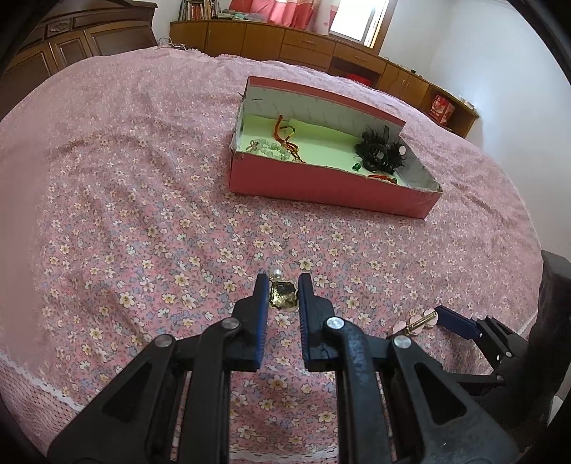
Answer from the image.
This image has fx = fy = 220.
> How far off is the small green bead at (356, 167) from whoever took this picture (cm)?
29.4 cm.
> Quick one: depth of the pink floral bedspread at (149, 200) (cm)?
18.2 cm.
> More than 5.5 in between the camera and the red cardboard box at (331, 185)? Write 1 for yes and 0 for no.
1
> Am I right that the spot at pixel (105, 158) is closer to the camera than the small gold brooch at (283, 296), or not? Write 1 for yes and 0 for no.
0
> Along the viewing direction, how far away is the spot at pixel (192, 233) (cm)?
17.5 cm.
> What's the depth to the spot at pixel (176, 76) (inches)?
16.0 in.
